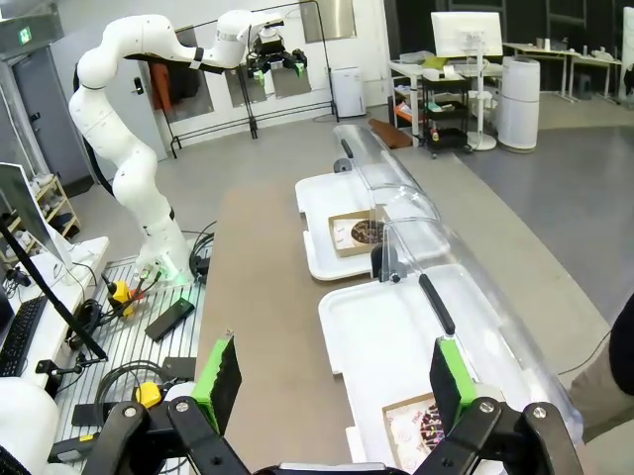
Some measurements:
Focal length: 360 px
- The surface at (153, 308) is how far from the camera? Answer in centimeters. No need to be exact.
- Looking through the camera, the surface at (153, 308) is about 98 cm away.
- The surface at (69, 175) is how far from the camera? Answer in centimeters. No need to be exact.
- Looking through the camera, the surface at (69, 175) is about 374 cm away.
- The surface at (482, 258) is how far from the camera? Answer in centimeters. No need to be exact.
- Looking through the camera, the surface at (482, 258) is about 197 cm away.
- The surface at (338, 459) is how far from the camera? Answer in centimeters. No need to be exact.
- Looking through the camera, the surface at (338, 459) is about 45 cm away.
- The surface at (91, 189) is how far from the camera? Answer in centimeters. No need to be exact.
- Looking through the camera, the surface at (91, 189) is about 384 cm away.
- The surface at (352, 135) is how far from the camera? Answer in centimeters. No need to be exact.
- Looking through the camera, the surface at (352, 135) is about 88 cm away.
